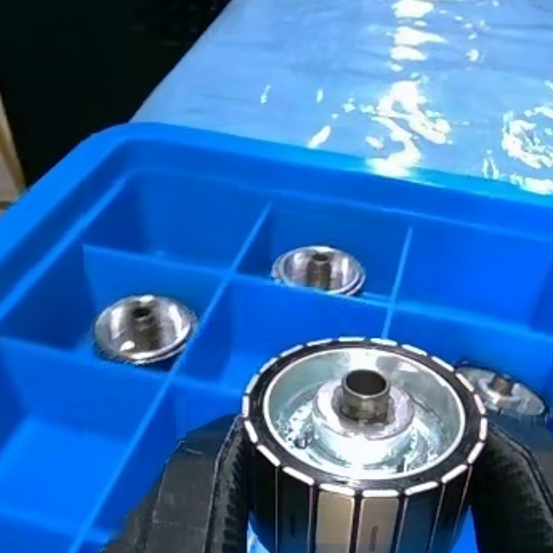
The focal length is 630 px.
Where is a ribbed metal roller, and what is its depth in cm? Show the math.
Pixel: (364, 428)
Endpoints: (252, 463), (473, 463)
Size in pixels = 473 - 252 = 221 px
Physical size ≈ 2.9 cm
Distance = focal length · physical size / size in pixels = 630 · 2.9 / 221 = 8.3 cm
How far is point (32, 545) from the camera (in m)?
0.148
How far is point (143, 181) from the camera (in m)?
0.248
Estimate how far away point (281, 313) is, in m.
0.213
